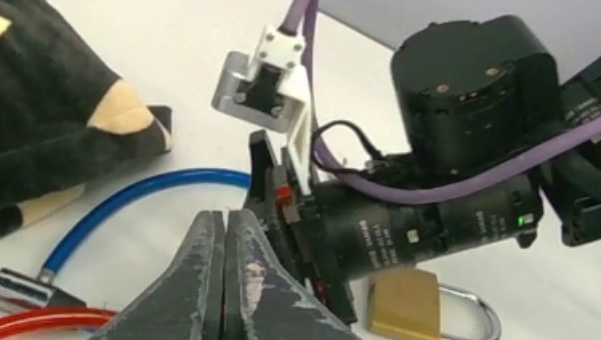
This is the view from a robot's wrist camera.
- Given 40 centimeters, is the point at (132, 37) nearer the camera than that? Yes or no?
- No
- What distance is the point at (568, 149) from the camera at? A rough figure will do.
- Approximately 35 centimeters.
- how far away is the point at (463, 324) from the point at (335, 97)
A rough figure will do.
- Close to 29 centimeters.
- How far away from the viewer does the point at (335, 97) sit? A rough figure will do.
- It's about 73 centimeters away.
- What's the depth to the point at (221, 101)? A rough figure will do.
- 33 centimeters.
- the point at (489, 286) or the point at (162, 74) nearer to camera
- I'd say the point at (489, 286).
- Based on this photo, what's the distance between the point at (568, 149) and the point at (162, 74)? A rough figure will do.
- ~44 centimeters
